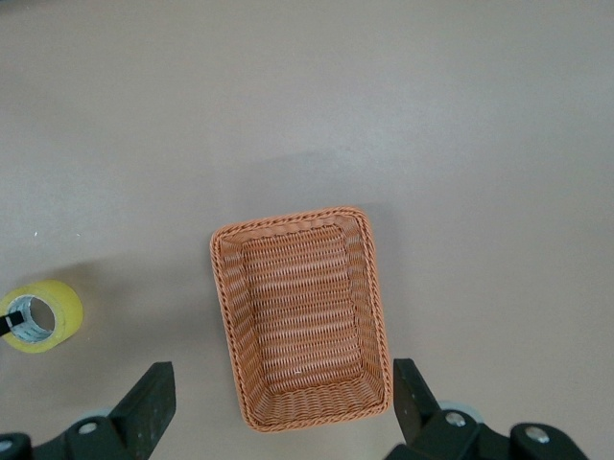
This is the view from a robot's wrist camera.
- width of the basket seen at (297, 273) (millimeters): 242
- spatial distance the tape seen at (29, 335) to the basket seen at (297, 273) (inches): 17.9
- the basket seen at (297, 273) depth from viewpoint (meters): 0.619
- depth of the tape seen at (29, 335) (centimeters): 60.5
